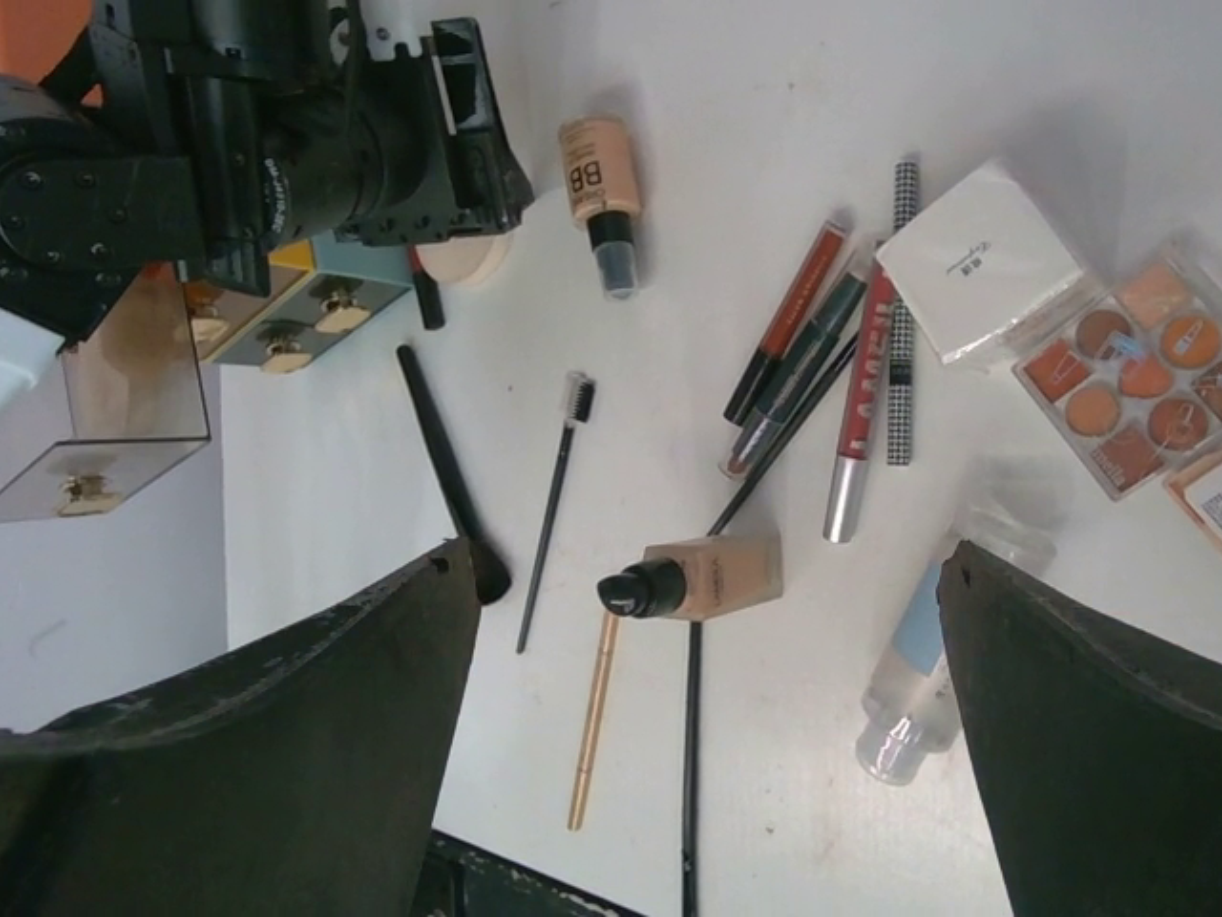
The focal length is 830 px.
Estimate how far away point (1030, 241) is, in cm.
28.0
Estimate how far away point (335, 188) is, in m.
0.33
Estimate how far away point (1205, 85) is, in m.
0.29
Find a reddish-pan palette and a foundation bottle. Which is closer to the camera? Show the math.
Reddish-pan palette: at (1152, 373), depth ≈ 29.5 cm
Foundation bottle: at (707, 577), depth ≈ 35.0 cm
Compare the depths: 29.5 < 35.0
Closer: reddish-pan palette
